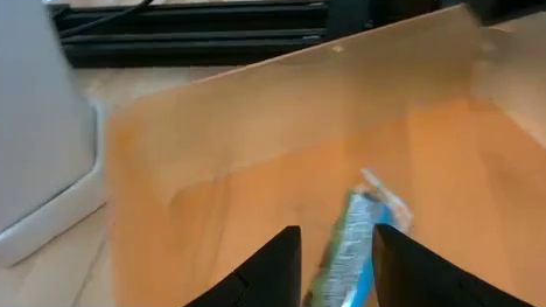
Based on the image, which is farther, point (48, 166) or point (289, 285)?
point (48, 166)

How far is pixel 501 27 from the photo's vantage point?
0.236 meters

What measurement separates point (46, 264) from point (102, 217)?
0.039 m

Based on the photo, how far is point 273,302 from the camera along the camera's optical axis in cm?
6.3

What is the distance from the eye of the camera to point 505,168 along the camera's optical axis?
0.725 feet

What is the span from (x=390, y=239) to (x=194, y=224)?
0.162 m

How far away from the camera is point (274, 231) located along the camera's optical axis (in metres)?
0.219

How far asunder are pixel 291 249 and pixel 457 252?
14.4 centimetres

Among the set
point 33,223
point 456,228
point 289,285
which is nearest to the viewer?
point 289,285

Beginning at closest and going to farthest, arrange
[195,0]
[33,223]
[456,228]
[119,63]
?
1. [456,228]
2. [33,223]
3. [119,63]
4. [195,0]

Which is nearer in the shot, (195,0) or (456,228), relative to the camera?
(456,228)

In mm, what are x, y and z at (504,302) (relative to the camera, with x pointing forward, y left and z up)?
(58, -39, -25)

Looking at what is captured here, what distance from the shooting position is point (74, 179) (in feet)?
0.765

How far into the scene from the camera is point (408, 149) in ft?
0.797

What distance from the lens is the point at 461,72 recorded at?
0.860 ft

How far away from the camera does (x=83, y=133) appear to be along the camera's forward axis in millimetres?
231

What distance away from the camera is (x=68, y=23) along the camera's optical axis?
1.300 feet

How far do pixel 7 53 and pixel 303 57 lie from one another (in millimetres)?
144

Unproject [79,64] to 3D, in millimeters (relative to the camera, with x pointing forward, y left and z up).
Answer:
(368, 176, 81)

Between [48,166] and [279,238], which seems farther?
[48,166]

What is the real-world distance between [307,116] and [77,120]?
0.443 ft

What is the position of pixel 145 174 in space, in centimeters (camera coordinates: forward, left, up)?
(22.4, 7.3, -1.3)

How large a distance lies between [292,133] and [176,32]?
0.183 meters
